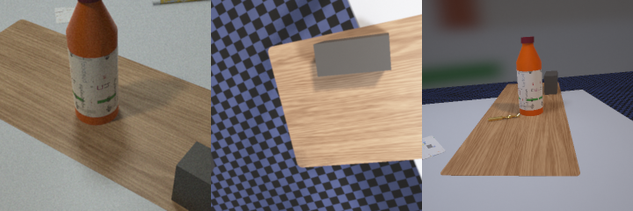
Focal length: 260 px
Q: In this image, is the surface at <392, 190> over 0.61 m away from the camera? (yes/no)
A: Yes.
Q: Depth comparison between the surface at <410, 189> and the surface at <415, 2>: which is farther?
A: The surface at <410, 189> sits farther back.
Q: I want to know how far the block located at <353, 55> is from the surface at <385, 191>. Answer in meters.
A: Roughly 1.26 m.
Q: Straight-line distance, the surface at <415, 2> to the surface at <392, 190>? Answer in meters.
A: roughly 1.25 m
